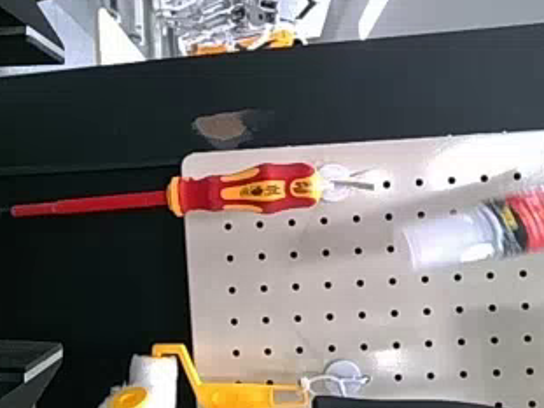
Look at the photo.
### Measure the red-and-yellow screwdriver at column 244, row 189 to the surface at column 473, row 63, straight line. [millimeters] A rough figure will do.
Roughly 295 millimetres.

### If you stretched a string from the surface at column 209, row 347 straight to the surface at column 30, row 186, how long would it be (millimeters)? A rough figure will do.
Roughly 243 millimetres.

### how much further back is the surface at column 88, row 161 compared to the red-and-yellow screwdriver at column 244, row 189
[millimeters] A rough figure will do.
Roughly 138 millimetres.

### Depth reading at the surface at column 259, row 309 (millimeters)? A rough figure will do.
Roughly 343 millimetres.

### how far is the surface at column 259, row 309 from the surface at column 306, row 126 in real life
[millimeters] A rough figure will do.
Roughly 185 millimetres.

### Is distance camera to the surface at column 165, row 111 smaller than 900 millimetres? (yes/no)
Yes.

